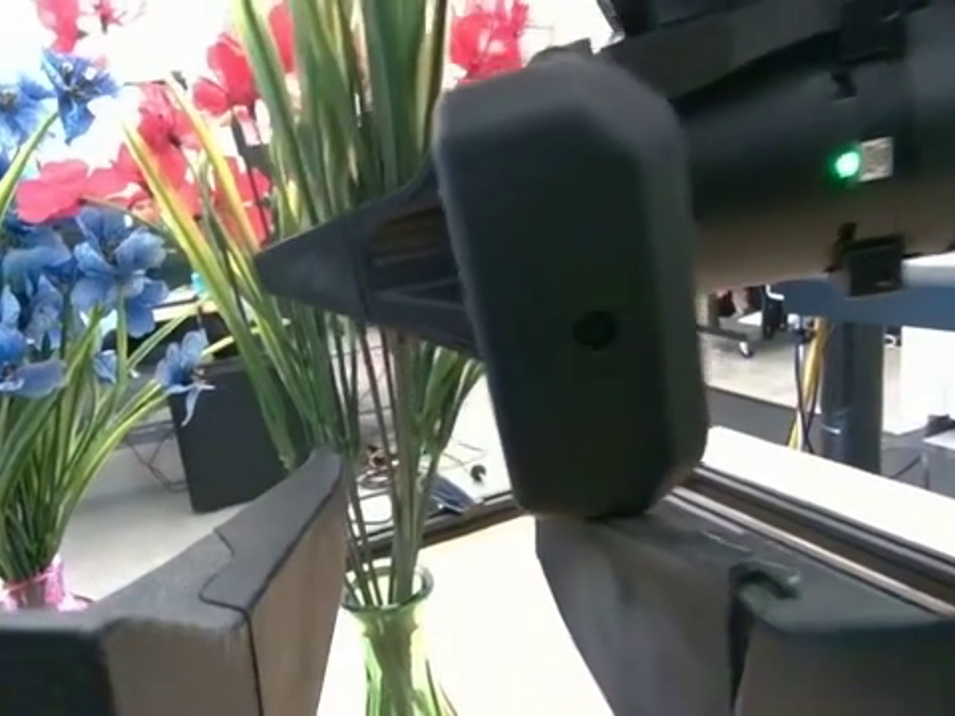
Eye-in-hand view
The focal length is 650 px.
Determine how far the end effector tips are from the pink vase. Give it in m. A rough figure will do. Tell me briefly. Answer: Around 0.25 m, I'd say.
